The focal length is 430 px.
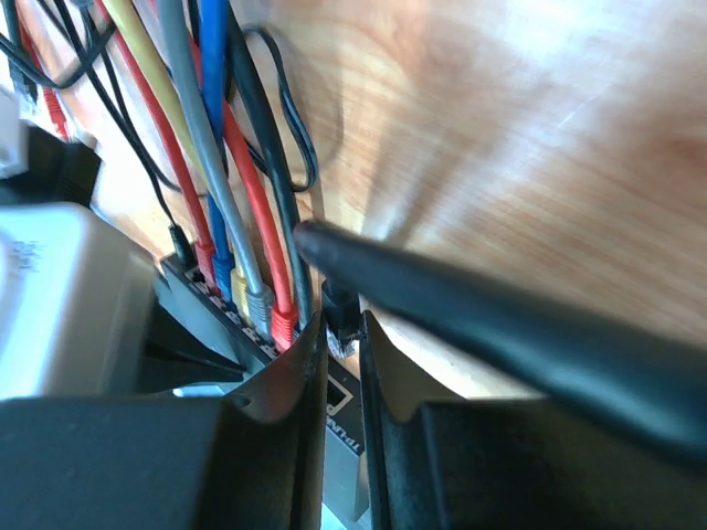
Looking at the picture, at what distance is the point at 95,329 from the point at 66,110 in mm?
332

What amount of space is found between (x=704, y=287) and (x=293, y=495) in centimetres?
7.3

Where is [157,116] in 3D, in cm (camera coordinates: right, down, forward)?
(-7.6, -5.8, 16.8)

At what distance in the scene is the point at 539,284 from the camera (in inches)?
3.60

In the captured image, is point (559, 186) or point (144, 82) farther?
point (144, 82)

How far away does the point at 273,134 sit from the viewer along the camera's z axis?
11.9 centimetres

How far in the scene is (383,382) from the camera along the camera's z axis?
0.280ft

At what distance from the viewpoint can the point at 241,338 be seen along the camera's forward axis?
0.210m

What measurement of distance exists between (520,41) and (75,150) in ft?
0.283

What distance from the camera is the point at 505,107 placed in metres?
0.077

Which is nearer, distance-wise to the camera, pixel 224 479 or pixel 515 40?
pixel 224 479

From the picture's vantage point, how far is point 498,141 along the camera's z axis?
0.081 metres

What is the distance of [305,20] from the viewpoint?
3.96 inches

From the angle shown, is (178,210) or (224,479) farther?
(178,210)

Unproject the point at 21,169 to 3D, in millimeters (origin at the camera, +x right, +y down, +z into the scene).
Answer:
(-61, -18, 79)

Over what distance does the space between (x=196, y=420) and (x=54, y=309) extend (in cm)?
5.6

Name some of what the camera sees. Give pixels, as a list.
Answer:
- blurred black cable (498, 331)

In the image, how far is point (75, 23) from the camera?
0.692ft
